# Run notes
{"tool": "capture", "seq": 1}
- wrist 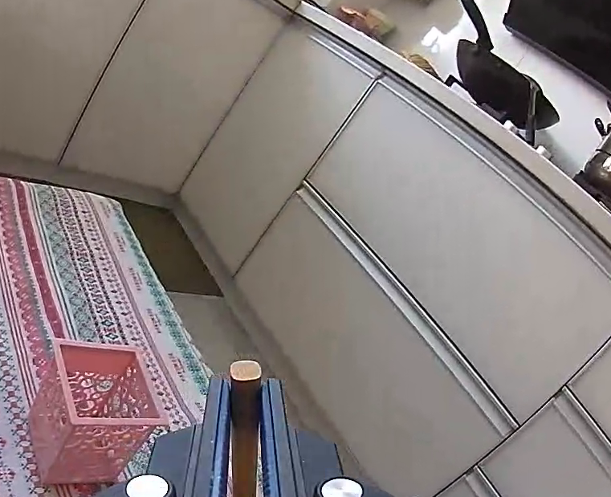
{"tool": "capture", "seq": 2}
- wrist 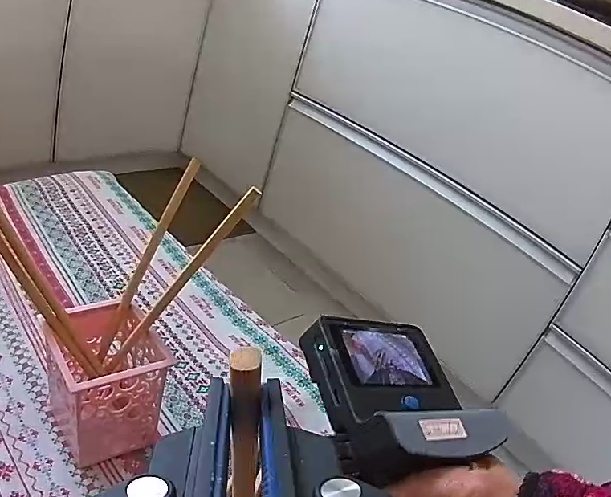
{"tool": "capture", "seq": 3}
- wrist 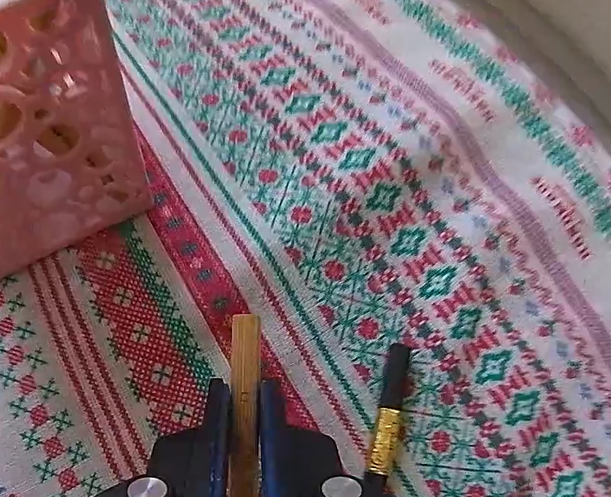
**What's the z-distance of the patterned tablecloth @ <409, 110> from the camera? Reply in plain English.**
Close to 0.200 meters.

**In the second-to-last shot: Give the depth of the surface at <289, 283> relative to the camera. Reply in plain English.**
Around 1.177 meters.

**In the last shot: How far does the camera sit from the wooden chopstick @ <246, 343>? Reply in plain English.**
That's 0.120 meters.

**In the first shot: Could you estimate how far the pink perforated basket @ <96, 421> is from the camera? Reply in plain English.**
About 0.289 meters from the camera.

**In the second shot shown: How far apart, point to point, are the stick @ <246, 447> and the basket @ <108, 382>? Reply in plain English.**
~0.201 meters

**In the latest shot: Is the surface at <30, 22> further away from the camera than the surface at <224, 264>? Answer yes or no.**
No.

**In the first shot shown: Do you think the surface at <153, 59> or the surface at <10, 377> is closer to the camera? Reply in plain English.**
Looks like the surface at <10, 377>.

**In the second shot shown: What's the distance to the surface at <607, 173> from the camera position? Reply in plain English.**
It's roughly 0.669 meters from the lens.

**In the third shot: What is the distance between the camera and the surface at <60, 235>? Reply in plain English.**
It's about 0.151 meters away.

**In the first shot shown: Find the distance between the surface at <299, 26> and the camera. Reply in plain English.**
Maybe 1.253 meters.

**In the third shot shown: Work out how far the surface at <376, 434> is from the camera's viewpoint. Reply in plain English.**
About 0.143 meters from the camera.

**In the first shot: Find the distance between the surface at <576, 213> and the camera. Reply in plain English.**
About 0.762 meters.

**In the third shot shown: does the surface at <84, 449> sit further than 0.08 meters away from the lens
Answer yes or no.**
Yes.

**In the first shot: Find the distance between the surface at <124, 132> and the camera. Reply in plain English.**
Looks like 1.235 meters.

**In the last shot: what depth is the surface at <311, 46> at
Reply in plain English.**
Around 0.213 meters.

